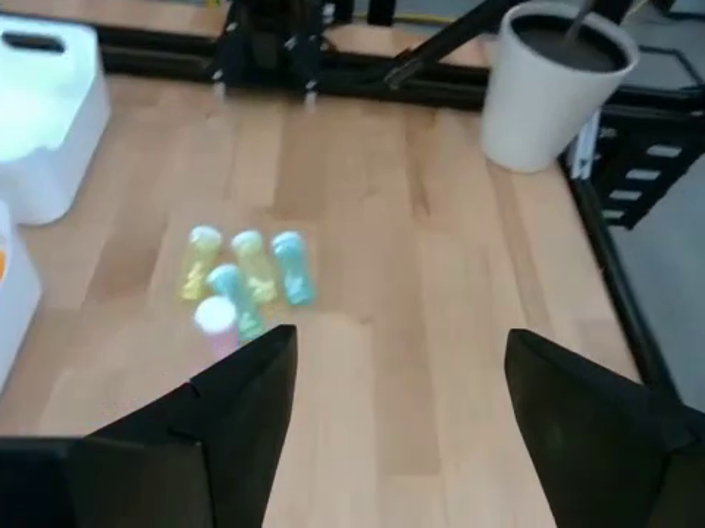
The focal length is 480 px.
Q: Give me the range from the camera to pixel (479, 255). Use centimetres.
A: approx. 46.6 centimetres
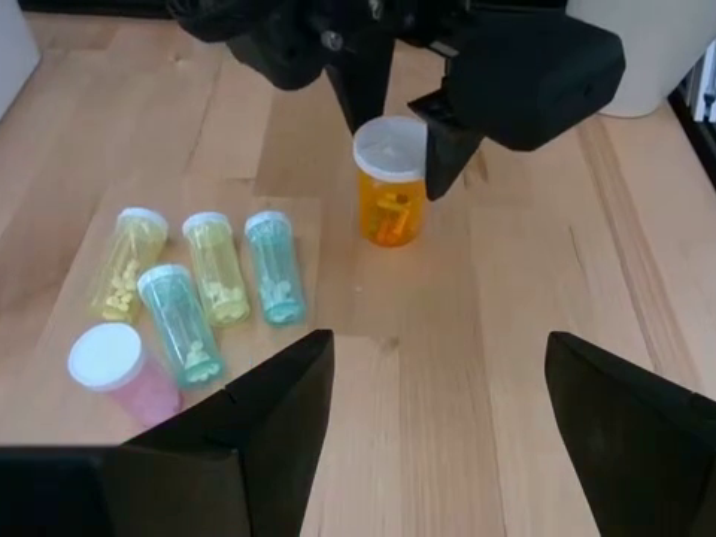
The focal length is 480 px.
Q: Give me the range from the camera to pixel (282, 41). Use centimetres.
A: approx. 17.4 centimetres
